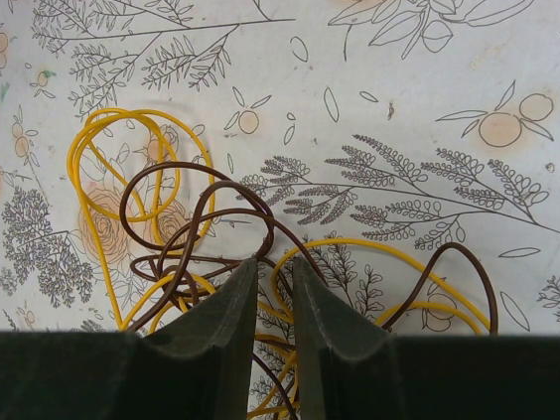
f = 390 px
* **front-most of the spot at x=450, y=137, the spot at x=150, y=7:** the spot at x=450, y=137
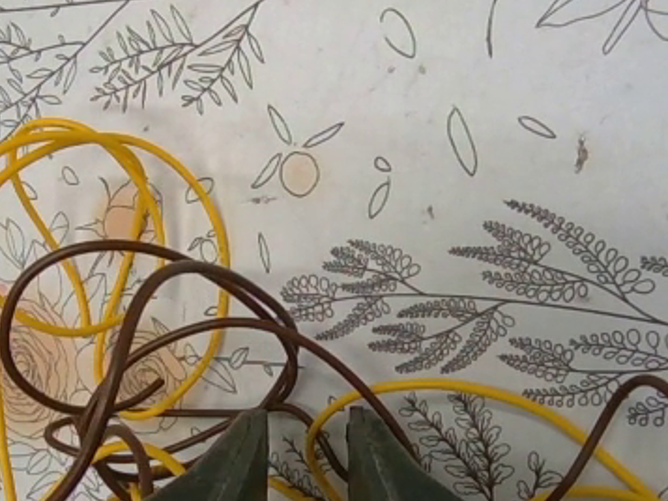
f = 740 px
* **front-most of the spot at x=216, y=399, the spot at x=204, y=462:** the spot at x=204, y=462
